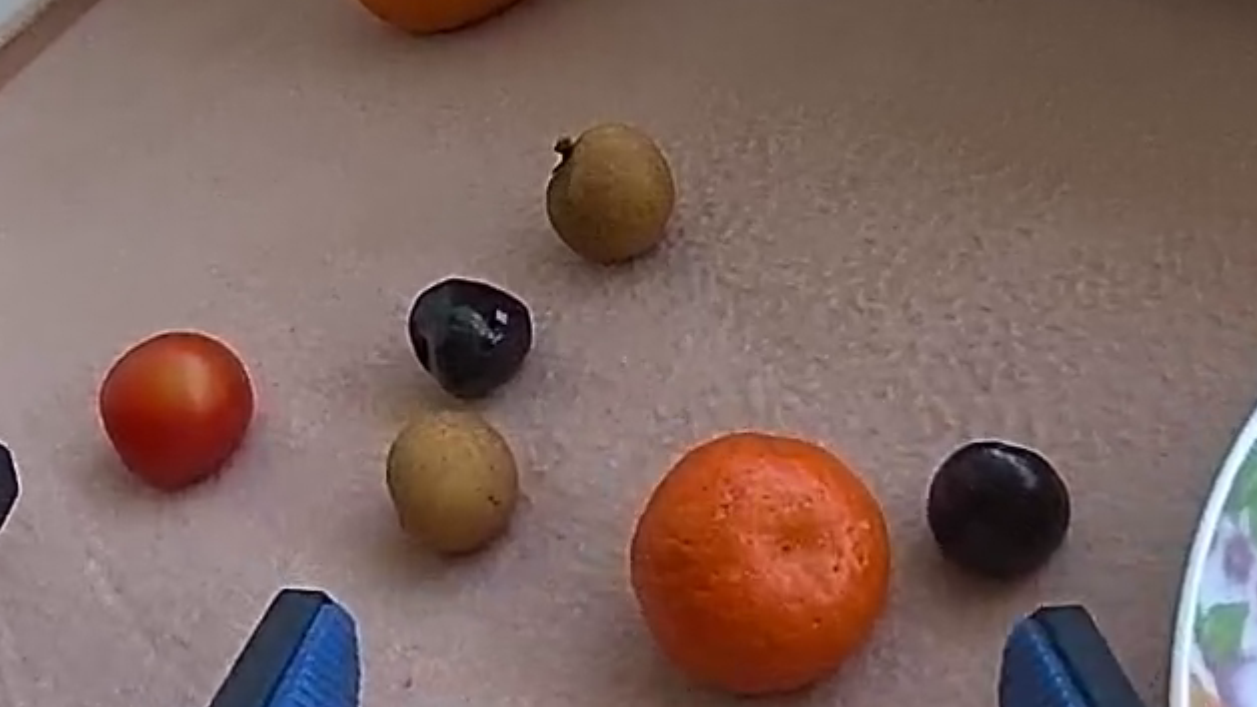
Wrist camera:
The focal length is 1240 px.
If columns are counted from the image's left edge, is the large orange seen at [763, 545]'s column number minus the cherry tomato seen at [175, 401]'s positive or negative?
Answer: Positive
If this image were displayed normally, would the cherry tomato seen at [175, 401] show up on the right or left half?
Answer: Left
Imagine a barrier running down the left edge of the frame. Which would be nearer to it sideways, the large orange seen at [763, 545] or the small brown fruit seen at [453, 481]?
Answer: The small brown fruit
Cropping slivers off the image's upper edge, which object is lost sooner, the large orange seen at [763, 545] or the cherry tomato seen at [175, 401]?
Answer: The cherry tomato
